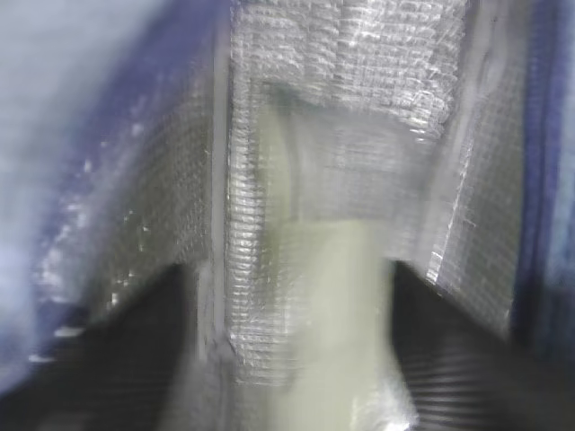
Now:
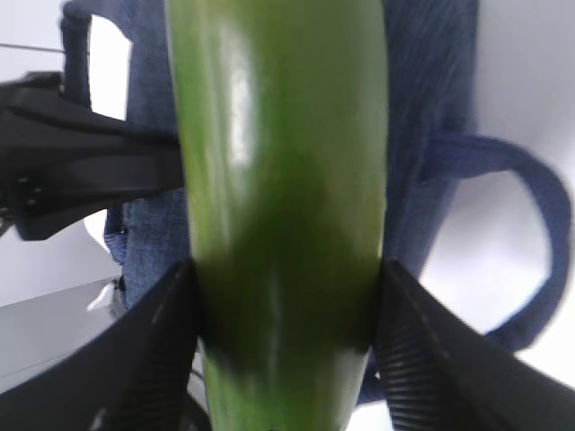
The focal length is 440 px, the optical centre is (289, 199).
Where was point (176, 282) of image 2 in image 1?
on the gripper
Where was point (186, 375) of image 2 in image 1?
on the gripper
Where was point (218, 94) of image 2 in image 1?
moved
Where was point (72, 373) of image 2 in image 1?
on the gripper
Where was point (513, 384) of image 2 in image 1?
on the gripper
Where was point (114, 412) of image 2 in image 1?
on the gripper
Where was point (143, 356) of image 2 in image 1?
on the gripper
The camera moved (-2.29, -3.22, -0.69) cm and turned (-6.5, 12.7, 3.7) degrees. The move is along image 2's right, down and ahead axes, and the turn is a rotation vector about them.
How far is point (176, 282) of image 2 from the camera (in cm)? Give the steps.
Same point in image 1: it moves with the camera, so can't triangulate
Estimated depth ≈ 10.3 cm
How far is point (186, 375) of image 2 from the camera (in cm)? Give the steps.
Same point in image 1: it moves with the camera, so can't triangulate
Estimated depth ≈ 10.3 cm
